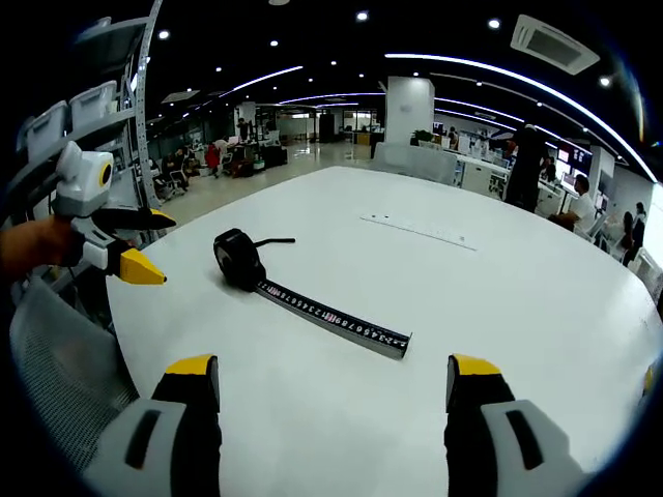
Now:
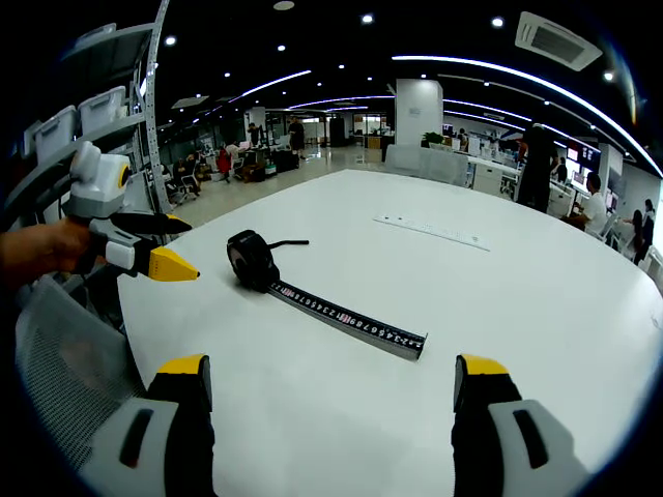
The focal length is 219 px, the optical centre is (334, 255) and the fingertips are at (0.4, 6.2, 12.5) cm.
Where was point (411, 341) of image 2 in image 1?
[396, 340]
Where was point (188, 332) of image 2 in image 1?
[177, 332]
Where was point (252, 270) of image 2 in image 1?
[238, 269]
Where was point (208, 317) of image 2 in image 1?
[196, 316]
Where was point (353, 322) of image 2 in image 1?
[339, 321]
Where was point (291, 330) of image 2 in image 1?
[279, 329]
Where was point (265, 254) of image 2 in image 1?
[251, 253]
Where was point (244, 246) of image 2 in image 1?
[231, 245]
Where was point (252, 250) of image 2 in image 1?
[238, 249]
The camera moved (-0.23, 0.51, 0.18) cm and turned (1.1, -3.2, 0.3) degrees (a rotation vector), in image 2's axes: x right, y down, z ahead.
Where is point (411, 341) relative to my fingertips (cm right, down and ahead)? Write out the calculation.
In image 1: (396, 340)
Lens distortion: small
Without the rotation = (396, 340) rotated by (-1.1, 3.2, -0.3) degrees = (410, 346)
Shift in y = 346 - 341 = 5 px, too small to triangulate
Estimated depth: about 22.9 cm
Right of the camera: about 9.0 cm
Down from the camera: about 9.9 cm
From the fingertips = (right, down, depth) - fingertips = (9.0, 9.9, 22.9) - (0.4, 6.2, 12.5) = (8.6, 3.7, 10.4) cm
Between the fingers? no
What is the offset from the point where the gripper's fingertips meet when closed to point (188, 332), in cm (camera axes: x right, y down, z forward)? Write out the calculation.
In image 1: (177, 332)
Lens distortion: too large to triangulate
Estimated depth: about 25.7 cm
Right of the camera: about -21.6 cm
Down from the camera: about 11.4 cm
From the fingertips = (right, down, depth) - fingertips = (-21.6, 11.4, 25.7) - (0.4, 6.2, 12.5) = (-22.0, 5.2, 13.2) cm
Between the fingers? no
